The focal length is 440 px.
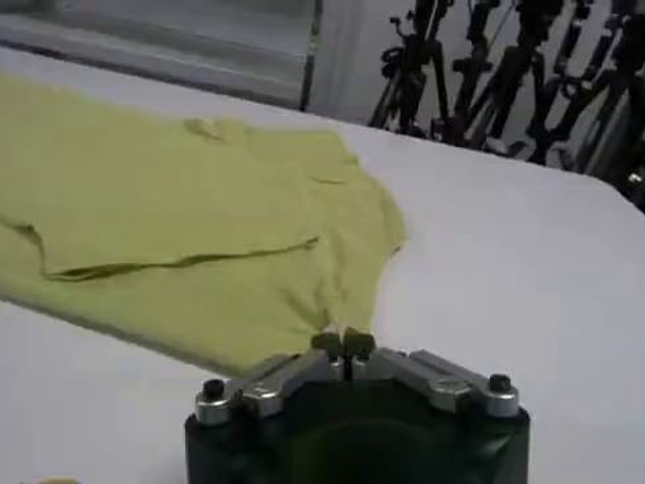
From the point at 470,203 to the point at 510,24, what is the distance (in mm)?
1088

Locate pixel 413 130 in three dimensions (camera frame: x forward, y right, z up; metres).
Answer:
(1.110, 0.232, 0.282)

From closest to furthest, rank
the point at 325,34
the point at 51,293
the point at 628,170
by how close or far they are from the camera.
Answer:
the point at 51,293
the point at 628,170
the point at 325,34

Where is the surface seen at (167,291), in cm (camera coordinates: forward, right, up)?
(25.5, -9.0, -2.9)

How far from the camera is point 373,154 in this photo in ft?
1.717

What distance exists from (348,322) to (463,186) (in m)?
0.290

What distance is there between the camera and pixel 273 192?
0.381 m

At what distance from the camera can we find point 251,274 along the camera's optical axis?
27.9 cm

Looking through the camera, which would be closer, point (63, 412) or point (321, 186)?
point (63, 412)

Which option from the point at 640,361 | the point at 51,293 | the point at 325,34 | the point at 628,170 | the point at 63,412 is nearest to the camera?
the point at 63,412

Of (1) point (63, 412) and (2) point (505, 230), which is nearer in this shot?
(1) point (63, 412)

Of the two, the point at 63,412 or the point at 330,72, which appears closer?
the point at 63,412

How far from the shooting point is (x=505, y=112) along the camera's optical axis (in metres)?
1.179

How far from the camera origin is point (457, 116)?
115.7cm

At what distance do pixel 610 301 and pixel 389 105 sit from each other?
35.30 inches

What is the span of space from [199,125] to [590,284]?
408mm

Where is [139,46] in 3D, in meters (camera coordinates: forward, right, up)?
(1.147, -0.476, 0.508)

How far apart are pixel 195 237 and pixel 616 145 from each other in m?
1.206

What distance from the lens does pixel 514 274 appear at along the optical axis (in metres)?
0.337

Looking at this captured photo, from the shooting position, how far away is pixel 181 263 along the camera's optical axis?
0.919ft

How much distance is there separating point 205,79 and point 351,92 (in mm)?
592

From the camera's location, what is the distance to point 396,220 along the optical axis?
373 mm

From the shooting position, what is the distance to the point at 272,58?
1.303m
